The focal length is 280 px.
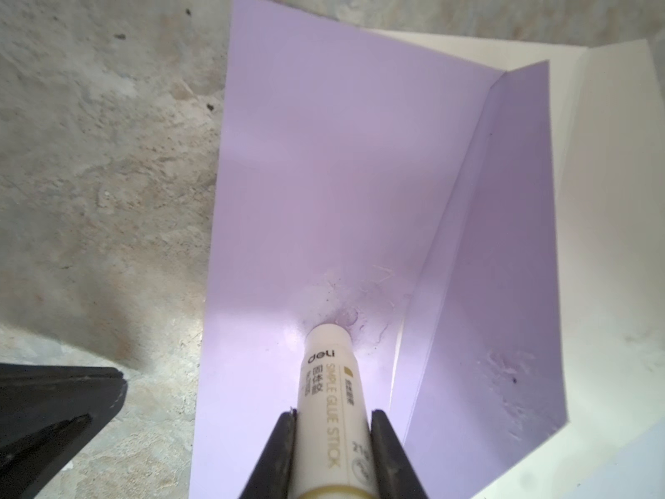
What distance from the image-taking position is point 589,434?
0.482 ft

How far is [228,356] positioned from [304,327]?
4.0 centimetres

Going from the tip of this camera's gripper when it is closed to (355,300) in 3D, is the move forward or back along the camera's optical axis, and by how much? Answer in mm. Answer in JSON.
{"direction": "forward", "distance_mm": 42}

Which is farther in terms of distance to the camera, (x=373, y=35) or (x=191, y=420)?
(x=191, y=420)

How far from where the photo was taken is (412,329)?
0.446 ft

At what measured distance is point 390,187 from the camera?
4.87 inches

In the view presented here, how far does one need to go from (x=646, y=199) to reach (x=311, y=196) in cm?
15.5

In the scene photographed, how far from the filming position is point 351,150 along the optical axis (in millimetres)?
121

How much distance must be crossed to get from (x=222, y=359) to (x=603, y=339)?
0.19m

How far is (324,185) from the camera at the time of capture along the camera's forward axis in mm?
123

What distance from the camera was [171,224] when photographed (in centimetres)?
12.3

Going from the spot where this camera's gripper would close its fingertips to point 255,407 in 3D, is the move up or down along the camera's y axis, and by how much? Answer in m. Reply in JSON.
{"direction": "down", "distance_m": 0.020}

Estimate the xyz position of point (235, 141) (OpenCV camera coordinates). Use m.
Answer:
(-0.042, -0.042, 0.120)

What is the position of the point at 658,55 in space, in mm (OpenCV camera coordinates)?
(135, -76, 127)

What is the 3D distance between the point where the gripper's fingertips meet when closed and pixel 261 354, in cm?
5.5

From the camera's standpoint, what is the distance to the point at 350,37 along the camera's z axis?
0.12 m

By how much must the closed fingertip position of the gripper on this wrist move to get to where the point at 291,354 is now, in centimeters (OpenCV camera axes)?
(-1.7, -0.7, 4.5)

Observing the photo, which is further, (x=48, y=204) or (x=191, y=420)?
(x=191, y=420)

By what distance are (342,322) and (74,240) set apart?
0.412 ft

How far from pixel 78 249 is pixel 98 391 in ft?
0.20

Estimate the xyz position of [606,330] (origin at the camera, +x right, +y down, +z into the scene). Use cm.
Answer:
(13.9, 3.9, 14.4)

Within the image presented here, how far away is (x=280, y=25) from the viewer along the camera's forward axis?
0.12 m

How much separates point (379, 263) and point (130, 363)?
12.9cm

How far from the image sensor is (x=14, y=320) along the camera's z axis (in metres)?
0.12
